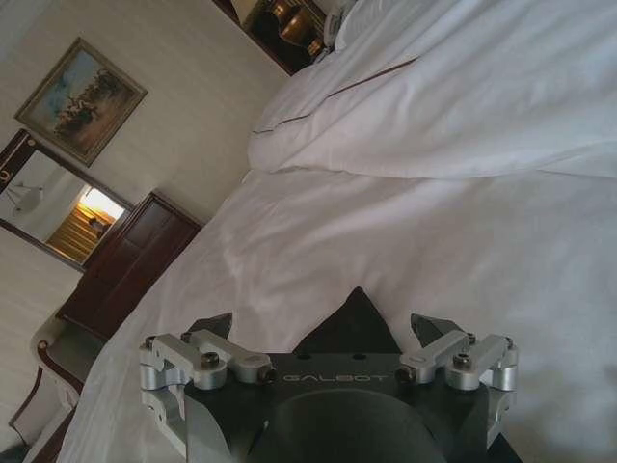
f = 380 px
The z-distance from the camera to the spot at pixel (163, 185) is 3.33 metres.
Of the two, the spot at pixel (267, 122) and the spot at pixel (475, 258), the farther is the spot at pixel (267, 122).
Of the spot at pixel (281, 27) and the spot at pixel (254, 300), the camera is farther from the spot at pixel (281, 27).
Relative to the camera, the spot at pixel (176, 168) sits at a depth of 3.34 metres.
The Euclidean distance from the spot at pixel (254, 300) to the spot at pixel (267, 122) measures 0.84 metres.
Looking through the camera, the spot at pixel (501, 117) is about 0.31 metres away.
